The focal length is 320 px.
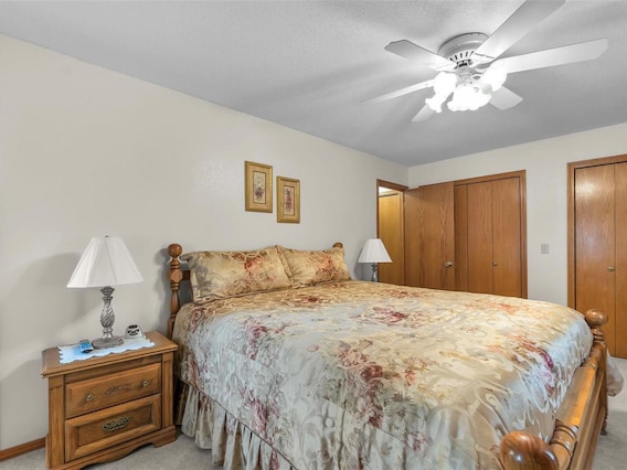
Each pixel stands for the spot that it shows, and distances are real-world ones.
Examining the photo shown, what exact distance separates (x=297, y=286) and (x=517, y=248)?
9.70 ft

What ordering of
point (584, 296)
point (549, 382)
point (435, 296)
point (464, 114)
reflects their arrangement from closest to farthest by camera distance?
point (549, 382) < point (435, 296) < point (464, 114) < point (584, 296)

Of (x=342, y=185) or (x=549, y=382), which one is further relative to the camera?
(x=342, y=185)

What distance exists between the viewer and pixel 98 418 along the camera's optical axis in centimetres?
167

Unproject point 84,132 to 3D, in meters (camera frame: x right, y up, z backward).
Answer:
(-1.54, 0.69, -2.06)

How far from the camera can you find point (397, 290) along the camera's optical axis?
2723 mm

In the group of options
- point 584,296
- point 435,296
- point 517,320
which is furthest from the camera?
point 584,296

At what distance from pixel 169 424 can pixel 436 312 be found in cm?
176

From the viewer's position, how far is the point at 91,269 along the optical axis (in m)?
1.69

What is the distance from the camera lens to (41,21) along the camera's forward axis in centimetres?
169

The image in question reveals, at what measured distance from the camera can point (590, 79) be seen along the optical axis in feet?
7.91

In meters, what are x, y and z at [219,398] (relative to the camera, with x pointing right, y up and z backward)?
(-0.53, -0.91, -1.74)

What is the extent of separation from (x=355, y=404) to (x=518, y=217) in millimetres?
3887

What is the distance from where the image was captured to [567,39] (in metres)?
1.89

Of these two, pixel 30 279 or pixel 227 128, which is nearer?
pixel 30 279

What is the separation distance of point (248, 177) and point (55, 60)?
1.56 meters

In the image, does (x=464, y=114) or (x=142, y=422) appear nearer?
(x=142, y=422)

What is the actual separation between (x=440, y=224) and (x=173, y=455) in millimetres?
4135

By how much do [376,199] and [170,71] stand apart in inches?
119

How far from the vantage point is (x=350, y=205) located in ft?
13.4

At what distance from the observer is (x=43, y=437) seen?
1.86 meters

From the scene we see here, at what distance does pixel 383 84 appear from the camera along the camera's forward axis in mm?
2417

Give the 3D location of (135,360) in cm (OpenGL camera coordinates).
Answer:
(-104, -73, -180)
